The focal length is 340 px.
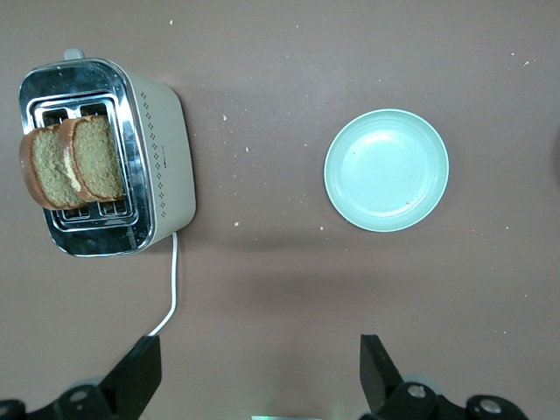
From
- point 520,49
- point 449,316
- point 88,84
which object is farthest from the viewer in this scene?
point 449,316

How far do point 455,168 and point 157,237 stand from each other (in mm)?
478

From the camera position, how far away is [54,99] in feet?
1.352

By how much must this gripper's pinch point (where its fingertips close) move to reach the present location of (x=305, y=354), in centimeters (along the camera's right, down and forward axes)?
(5.4, 20.6, 47.8)

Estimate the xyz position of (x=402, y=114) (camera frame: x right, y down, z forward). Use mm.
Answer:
(188, -157, 534)

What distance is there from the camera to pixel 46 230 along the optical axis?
643 millimetres

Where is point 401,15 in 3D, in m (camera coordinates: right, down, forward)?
(0.184, -0.309, 0.523)

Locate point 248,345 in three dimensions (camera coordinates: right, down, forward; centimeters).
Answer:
(-6.5, 25.2, 64.9)

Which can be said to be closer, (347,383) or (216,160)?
(216,160)

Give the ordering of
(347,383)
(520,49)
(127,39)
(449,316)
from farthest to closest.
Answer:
1. (347,383)
2. (449,316)
3. (127,39)
4. (520,49)

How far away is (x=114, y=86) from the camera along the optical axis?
404 millimetres

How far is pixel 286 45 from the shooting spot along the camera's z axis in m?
0.546

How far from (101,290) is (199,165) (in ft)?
1.050

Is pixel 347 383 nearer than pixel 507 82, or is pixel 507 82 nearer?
pixel 507 82

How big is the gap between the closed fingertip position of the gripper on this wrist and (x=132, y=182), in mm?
331

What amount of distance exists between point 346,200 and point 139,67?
0.418 metres

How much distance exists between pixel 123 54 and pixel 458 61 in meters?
0.548

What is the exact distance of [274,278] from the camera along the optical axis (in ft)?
2.032

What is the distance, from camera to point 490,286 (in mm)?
587

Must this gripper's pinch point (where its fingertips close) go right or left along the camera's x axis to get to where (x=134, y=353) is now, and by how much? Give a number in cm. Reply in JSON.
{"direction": "left", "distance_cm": 4.7}

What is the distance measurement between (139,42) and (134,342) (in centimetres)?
55.7

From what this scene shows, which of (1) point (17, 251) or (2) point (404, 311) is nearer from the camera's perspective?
(2) point (404, 311)

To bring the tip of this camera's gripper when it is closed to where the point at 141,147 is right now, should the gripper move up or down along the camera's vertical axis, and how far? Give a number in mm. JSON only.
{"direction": "up", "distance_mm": 145}

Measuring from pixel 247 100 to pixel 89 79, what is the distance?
23.9 cm

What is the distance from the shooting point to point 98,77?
0.402m

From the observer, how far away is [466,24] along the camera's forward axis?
0.517 m

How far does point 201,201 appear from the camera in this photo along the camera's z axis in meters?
0.605
